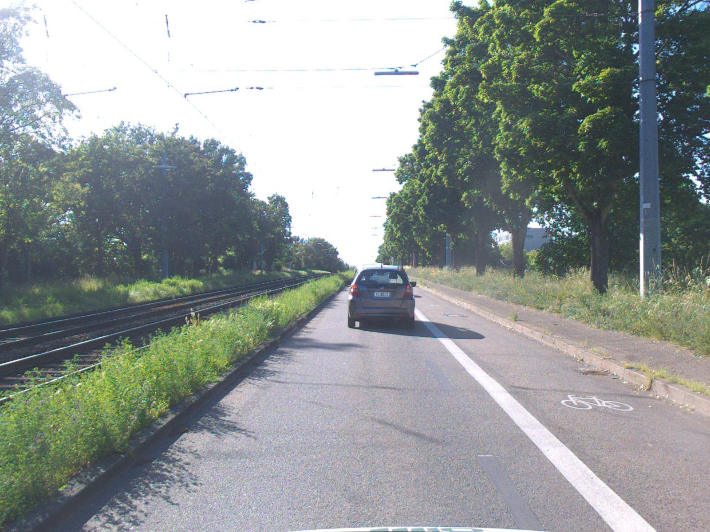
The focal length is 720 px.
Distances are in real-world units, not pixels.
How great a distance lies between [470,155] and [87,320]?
18093mm

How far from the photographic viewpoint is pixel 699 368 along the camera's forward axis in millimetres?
9584

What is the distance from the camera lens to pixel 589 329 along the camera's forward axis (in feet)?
50.5

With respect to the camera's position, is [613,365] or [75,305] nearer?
[613,365]

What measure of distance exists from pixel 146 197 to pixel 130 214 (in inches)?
367

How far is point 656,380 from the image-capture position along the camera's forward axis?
366 inches

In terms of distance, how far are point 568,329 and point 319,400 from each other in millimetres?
9009

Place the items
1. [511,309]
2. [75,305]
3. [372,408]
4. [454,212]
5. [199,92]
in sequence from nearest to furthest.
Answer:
[372,408]
[199,92]
[511,309]
[75,305]
[454,212]

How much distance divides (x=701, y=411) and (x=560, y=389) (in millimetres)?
1633

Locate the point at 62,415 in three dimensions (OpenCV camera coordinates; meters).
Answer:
(-1.93, 0.94, 4.84)

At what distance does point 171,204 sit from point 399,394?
5373 cm

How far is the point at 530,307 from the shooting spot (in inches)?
904

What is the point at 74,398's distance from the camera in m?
5.48

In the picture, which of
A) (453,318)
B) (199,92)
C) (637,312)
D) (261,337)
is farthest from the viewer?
(453,318)

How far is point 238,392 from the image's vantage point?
861cm

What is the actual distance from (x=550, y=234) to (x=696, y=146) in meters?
21.8

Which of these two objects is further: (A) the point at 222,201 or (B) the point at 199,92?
(A) the point at 222,201

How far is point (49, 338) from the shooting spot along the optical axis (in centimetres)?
1625

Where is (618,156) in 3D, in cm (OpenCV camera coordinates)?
(752, -298, 2009)

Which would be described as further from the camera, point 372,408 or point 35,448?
point 372,408

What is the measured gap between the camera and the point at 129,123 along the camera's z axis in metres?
73.0

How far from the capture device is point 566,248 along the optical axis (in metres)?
40.0

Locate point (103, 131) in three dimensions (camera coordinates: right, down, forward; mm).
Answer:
(-24938, -12718, 72439)
